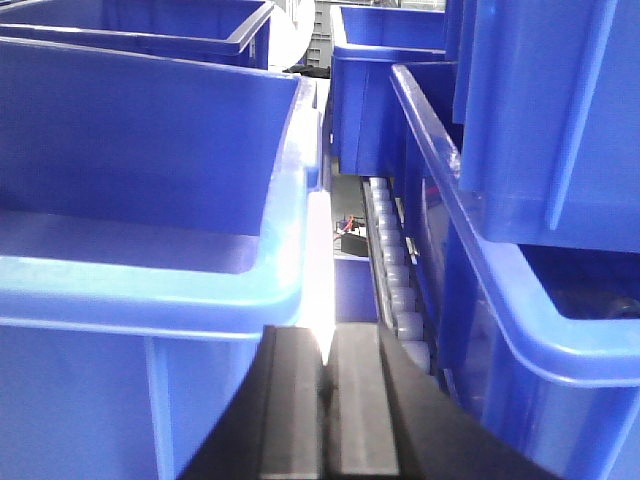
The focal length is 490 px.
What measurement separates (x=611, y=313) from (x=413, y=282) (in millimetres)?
170

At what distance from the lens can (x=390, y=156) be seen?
0.649m

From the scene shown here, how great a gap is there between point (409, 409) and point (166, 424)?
5.59 inches

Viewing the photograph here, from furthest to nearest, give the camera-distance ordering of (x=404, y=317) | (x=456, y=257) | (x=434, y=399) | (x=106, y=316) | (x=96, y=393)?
(x=404, y=317)
(x=456, y=257)
(x=96, y=393)
(x=106, y=316)
(x=434, y=399)

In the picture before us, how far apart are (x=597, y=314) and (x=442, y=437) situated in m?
0.427

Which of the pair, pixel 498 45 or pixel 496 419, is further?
pixel 496 419

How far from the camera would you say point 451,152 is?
33.7cm

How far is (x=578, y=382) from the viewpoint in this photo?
0.564ft

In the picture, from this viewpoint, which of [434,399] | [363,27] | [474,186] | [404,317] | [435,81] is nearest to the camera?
[434,399]

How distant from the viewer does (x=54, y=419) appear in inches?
7.61

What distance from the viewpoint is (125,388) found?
0.593 feet

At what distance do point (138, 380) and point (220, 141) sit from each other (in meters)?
0.319

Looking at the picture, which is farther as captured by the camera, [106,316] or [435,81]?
[435,81]

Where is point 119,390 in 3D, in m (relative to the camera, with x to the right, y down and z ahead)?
(-0.073, 0.061, 0.182)

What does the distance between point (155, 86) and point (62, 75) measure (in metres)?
0.081

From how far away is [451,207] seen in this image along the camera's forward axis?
0.282 m

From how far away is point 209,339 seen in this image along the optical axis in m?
0.154

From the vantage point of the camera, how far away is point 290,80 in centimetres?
43.9

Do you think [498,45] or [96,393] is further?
[498,45]

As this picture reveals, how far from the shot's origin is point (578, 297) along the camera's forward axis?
0.462 meters

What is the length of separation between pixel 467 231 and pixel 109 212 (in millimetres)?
385

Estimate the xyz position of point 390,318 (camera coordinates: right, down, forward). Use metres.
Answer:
(0.065, 0.087, 0.451)

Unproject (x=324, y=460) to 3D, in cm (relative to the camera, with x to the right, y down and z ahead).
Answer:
(0.1, 3.5, 7.3)
